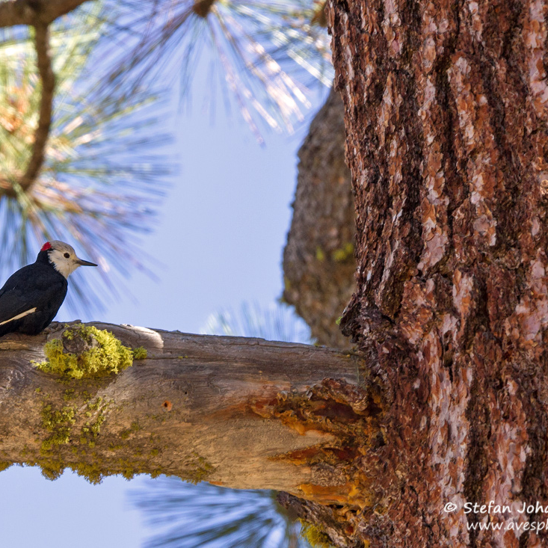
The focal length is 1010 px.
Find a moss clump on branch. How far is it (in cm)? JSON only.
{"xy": [85, 353], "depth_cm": 108.8}
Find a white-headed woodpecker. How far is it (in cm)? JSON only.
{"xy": [20, 303], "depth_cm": 122.7}
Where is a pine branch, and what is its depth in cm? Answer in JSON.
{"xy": [138, 413], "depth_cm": 108.4}
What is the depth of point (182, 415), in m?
1.083
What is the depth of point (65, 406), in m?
1.078
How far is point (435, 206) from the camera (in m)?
1.056
